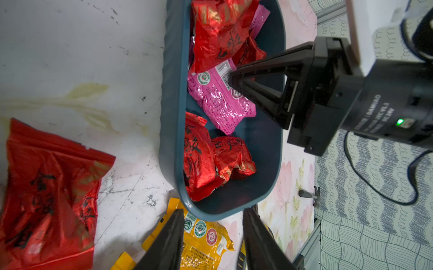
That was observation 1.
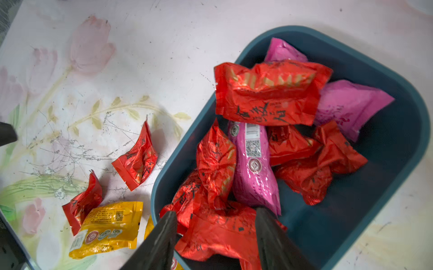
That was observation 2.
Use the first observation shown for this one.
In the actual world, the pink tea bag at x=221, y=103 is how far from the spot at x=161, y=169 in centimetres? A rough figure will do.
I get 9 centimetres.
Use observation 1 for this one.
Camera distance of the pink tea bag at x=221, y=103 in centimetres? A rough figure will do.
17 centimetres, roughly.
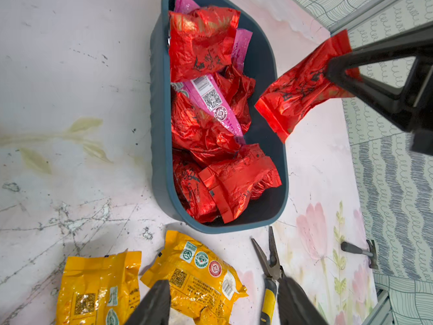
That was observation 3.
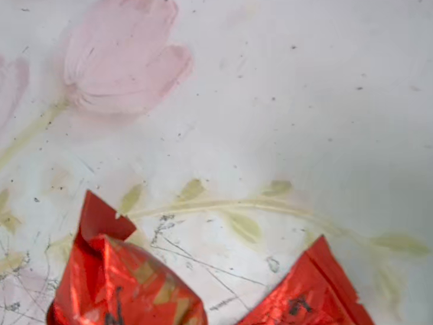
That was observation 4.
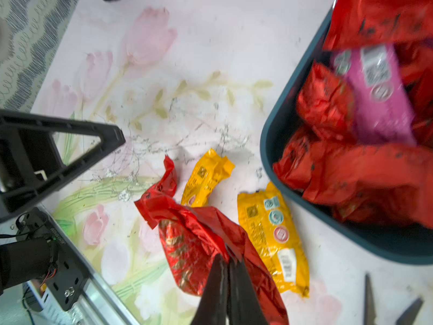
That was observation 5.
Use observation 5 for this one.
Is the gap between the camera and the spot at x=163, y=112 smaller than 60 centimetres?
yep
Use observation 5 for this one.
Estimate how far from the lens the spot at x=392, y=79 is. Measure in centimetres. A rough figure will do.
Maybe 15 centimetres.
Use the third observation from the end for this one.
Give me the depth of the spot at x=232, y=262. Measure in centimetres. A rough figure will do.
Depth: 28 centimetres.
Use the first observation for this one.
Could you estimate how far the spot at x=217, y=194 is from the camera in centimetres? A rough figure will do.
Roughly 17 centimetres.
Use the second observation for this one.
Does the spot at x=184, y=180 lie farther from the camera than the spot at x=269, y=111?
yep
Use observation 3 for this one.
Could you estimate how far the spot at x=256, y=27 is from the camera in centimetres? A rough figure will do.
Around 29 centimetres.
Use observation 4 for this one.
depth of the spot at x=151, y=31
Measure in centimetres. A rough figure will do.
It's about 32 centimetres away.
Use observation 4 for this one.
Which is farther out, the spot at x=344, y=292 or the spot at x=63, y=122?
That would be the spot at x=63, y=122.
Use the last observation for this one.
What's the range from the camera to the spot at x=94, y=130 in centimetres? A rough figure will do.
15 centimetres or so.
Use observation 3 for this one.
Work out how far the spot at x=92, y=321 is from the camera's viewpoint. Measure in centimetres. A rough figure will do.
Estimated at 16 centimetres.
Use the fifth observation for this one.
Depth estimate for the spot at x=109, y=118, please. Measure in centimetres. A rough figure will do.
Its depth is about 34 centimetres.
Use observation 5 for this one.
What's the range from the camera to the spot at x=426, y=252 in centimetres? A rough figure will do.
Somewhere near 13 centimetres.
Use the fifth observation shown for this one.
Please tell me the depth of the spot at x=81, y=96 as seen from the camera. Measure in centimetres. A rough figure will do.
It's about 38 centimetres away.
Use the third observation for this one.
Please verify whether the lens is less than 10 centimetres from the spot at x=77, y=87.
nope
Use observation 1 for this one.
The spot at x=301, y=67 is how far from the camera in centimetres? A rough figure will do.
The camera is 13 centimetres from the spot at x=301, y=67.
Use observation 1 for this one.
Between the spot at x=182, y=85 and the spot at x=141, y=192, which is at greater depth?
That's the spot at x=141, y=192.
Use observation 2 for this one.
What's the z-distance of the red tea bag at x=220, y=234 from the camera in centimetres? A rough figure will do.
The red tea bag at x=220, y=234 sits about 13 centimetres away.
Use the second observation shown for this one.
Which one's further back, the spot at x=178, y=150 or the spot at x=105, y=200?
Farther: the spot at x=105, y=200
